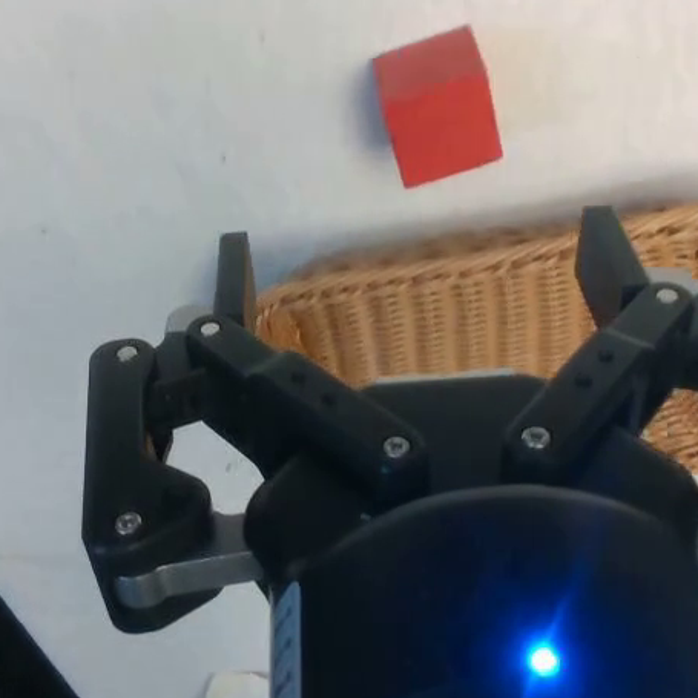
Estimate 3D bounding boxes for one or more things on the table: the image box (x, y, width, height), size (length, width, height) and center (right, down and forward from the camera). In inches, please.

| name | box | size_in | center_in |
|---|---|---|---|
| red cube | [374, 26, 129, 161] | [1.9, 1.9, 1.9] | [1.6, -4.7, 18.1] |

